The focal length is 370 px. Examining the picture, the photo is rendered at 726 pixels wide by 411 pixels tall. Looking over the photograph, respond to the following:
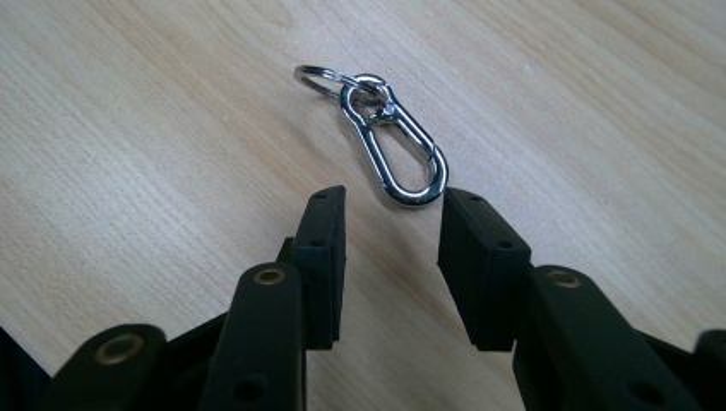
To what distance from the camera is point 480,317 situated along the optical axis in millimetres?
76

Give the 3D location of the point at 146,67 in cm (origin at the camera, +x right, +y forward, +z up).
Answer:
(-7.4, 12.7, 4.7)

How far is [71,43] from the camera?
127 millimetres

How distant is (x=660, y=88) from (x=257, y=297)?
15.6 centimetres

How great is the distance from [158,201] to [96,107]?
3.9 centimetres

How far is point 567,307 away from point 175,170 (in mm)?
117

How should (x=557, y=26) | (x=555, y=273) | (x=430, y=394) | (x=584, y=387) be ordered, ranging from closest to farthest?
(x=584, y=387) → (x=555, y=273) → (x=430, y=394) → (x=557, y=26)

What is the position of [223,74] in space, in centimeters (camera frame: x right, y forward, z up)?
(-4.8, 12.8, 4.5)

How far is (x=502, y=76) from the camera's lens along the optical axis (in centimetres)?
13.2

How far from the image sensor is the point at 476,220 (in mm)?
82

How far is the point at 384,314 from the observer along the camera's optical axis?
0.388ft

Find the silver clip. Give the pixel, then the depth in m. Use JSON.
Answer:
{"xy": [394, 153], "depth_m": 0.127}

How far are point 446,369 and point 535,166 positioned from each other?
0.241 feet

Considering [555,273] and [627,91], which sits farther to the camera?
[627,91]

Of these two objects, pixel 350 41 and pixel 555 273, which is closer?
pixel 555 273

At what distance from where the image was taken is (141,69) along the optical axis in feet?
0.417

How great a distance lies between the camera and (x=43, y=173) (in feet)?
0.395

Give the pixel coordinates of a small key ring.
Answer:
(321, 81)

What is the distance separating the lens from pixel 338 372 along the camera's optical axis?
0.378 ft
